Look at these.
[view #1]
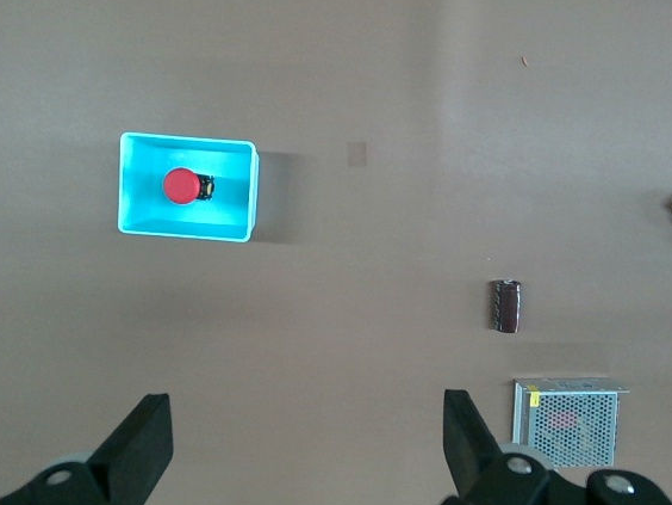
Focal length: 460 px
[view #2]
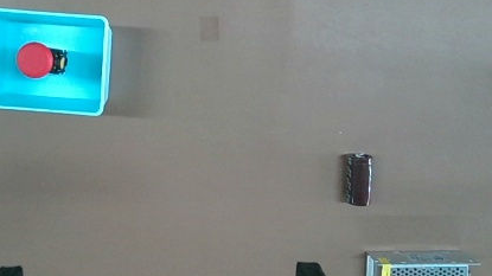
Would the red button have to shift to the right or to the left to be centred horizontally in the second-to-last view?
right
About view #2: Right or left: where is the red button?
left
